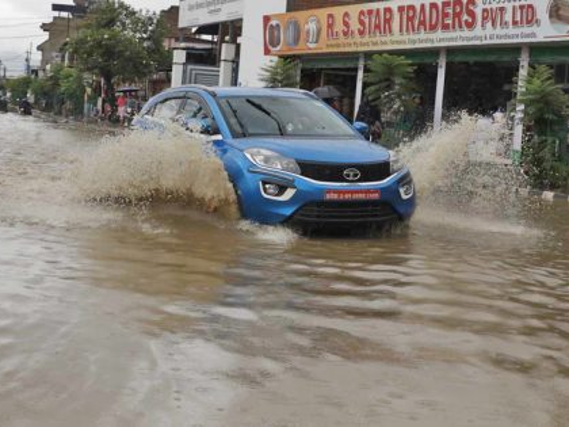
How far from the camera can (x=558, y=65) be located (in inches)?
936

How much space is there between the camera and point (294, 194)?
28.1 feet

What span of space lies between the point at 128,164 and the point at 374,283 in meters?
4.56

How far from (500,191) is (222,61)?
23.5 metres

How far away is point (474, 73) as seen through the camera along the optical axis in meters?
25.3

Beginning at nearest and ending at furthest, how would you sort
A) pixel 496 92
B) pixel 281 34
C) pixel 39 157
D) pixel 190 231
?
pixel 190 231 < pixel 39 157 < pixel 496 92 < pixel 281 34

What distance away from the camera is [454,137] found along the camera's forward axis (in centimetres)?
1233

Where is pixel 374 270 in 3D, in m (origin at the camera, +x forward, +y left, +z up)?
(7.38, -0.68, -0.43)

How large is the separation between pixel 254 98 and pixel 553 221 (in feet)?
13.9

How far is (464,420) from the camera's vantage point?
155 inches

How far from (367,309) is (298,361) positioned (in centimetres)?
136

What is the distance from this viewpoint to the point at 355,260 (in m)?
7.76

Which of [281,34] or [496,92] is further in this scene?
[281,34]

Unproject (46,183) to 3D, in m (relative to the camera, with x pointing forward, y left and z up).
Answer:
(12.28, 3.05, 0.38)

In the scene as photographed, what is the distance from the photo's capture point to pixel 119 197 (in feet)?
35.0

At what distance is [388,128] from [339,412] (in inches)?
837

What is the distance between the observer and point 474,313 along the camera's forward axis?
5994 millimetres

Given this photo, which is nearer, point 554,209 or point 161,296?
point 161,296

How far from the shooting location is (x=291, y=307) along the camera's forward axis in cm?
586

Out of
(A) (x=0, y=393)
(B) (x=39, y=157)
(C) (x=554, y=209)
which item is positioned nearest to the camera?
(A) (x=0, y=393)

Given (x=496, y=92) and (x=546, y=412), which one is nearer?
(x=546, y=412)

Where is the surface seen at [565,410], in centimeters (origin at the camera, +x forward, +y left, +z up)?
(414, -119, -83)

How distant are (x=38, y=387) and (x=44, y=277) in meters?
2.38
